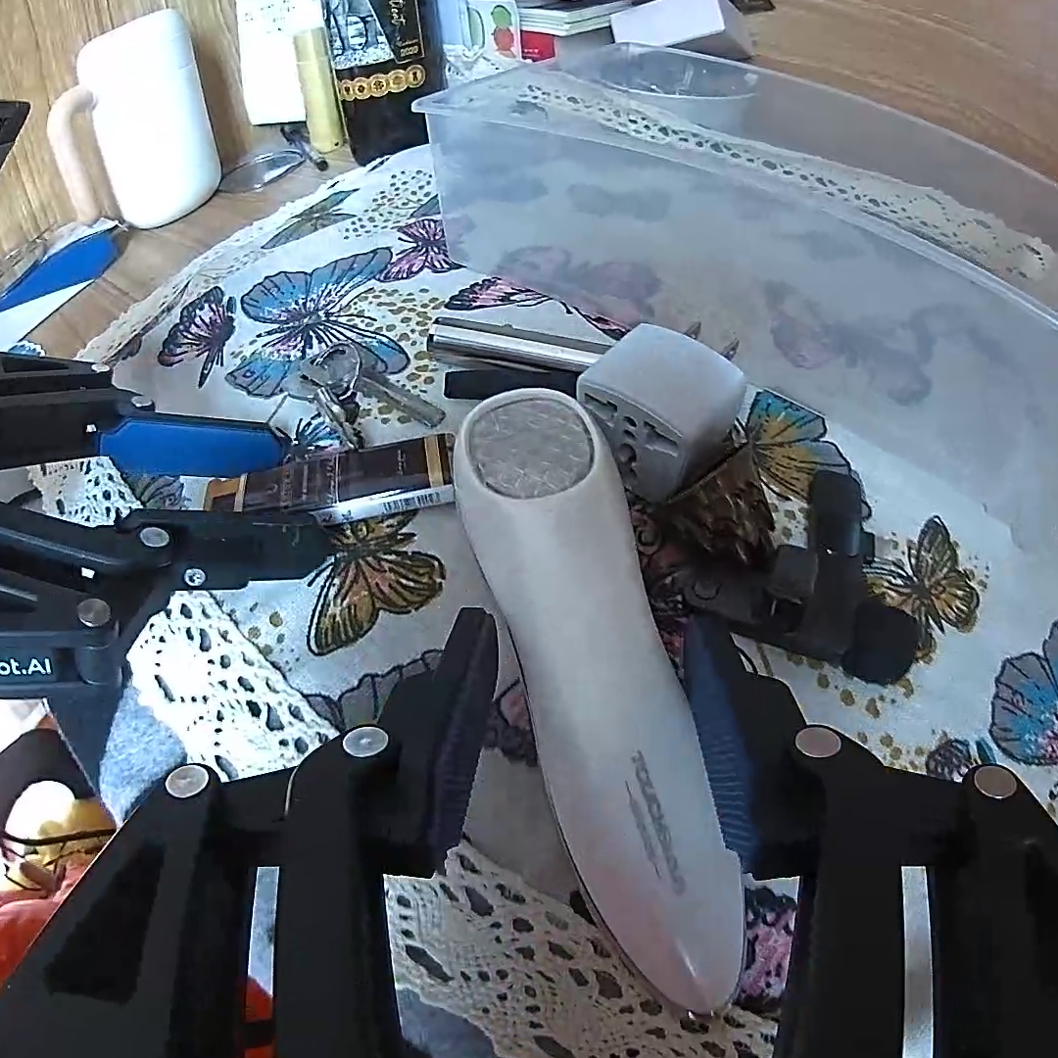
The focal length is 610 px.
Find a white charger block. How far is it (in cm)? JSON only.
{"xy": [663, 401], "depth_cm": 14.5}
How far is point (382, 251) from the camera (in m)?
0.248
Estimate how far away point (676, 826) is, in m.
0.096
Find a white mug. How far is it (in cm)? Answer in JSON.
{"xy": [141, 91], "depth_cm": 24.1}
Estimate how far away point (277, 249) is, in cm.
25.4
